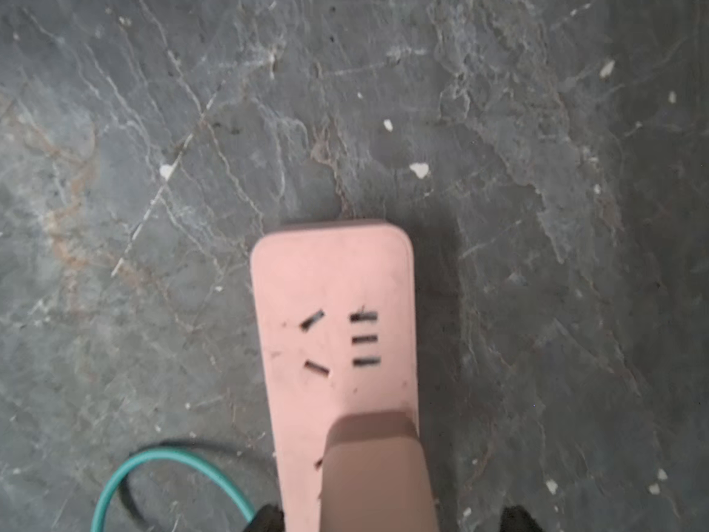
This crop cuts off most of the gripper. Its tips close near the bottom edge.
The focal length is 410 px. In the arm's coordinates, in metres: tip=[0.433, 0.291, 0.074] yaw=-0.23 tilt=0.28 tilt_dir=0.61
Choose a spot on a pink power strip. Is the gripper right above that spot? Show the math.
Pink power strip: at (336, 306)
Spot straight below the gripper: (401, 524)
Gap right in the image ~ -0.012 m
Gap up in the image ~ 0.040 m
Image right, in the arm's axes = (cos(yaw), sin(yaw)) = (cos(-0.23), sin(-0.23)) = (0.974, -0.228)
Image up, in the arm's axes = (-sin(yaw), cos(yaw)) = (0.228, 0.974)
Move = gap right * image right + gap up * image up = -0.012 * (0.974, -0.228) + 0.040 * (0.228, 0.974) = (-0.003, 0.042) m
Goal = tip + move = (0.433, 0.291) + (-0.003, 0.042) = (0.430, 0.333) m
Distance to move = sqrt((-0.003)**2 + 0.042**2) = 0.042 m
Lined up (within 0.02 m)? 0.042 >= 0.02, so no
